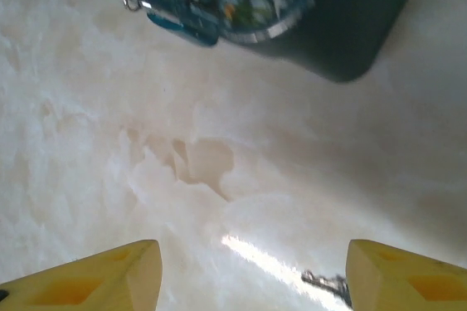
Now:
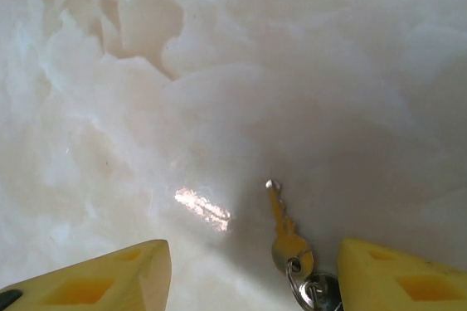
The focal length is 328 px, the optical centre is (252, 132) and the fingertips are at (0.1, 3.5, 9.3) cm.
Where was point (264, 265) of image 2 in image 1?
out of view
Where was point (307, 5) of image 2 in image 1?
[320, 155]
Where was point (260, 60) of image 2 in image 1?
[290, 191]
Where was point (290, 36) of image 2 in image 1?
[311, 176]
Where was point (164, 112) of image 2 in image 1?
[222, 223]
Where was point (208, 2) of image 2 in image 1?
[250, 149]
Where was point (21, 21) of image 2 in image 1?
[113, 152]
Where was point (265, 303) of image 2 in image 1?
out of view
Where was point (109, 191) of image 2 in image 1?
[185, 281]
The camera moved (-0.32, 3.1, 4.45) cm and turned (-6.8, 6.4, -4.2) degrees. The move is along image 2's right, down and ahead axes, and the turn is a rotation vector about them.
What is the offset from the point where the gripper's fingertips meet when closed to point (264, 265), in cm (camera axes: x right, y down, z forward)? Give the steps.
In image 1: out of view, so can't triangulate
Estimated depth ≈ 10.3 cm
Right of the camera = (x - centre x) * depth / focal length = (264 - 252) * 10.3 / 328 = 0.4 cm
Down from the camera = (y - centre y) * depth / focal length = (265 - 132) * 10.3 / 328 = 4.2 cm
From the fingertips = (right, down, depth) - fingertips = (0.4, 4.2, 10.3) - (0.1, 3.5, 9.3) = (0.3, 0.7, 1.0) cm
Would closing now pinch that exact spot? maybe
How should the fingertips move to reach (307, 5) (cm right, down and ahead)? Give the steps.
In image 1: (320, 155)
Lens distortion: small
Corrected for the turn = (320, 155) rotated by (6.8, -6.4, 4.2) degrees = (282, 119)
Shift in y = 119 - 5 = 114 px
Pixels from centre = 119 - 132 = -13 px
Depth = (focal length * move down - pixels from centre * move ahead) / shift = (328 * 3.1 - (-13) * 4.45) / 114 = (1016.8 - (-57.85)) / 114 = 1074.65 / 114 = 9.4 cm
Right of the camera = (x - centre x) * depth / focal length = (307 - 252) * 9.4 / 328 = 1.6 cm
Down from the camera = (y - centre y) * depth / focal length = (5 - 132) * 9.4 / 328 = -3.6 cm
From the fingertips = (right, down, depth) - fingertips = (1.6, -3.6, 9.4) - (0.1, 3.5, 9.3) = (1.5, -7.1, 0.1) cm
Would closing now pinch that exact spot? no
